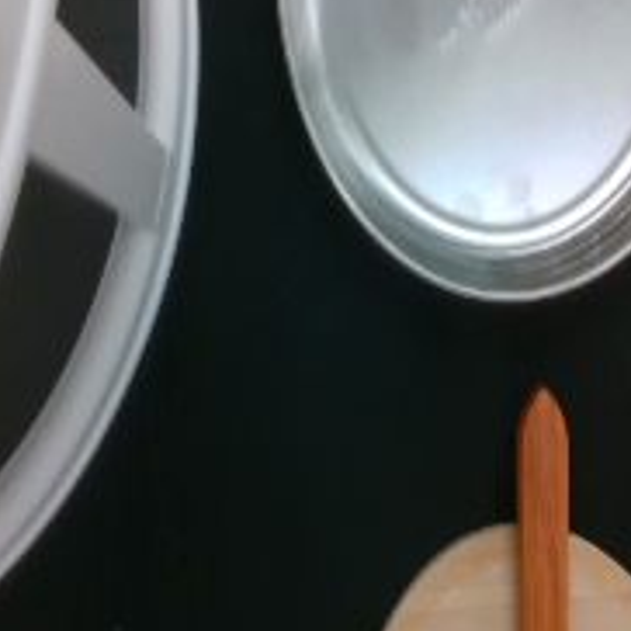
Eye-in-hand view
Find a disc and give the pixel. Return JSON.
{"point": [438, 629]}
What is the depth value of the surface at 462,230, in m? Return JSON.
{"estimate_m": 0.312}
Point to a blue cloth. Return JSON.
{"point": null}
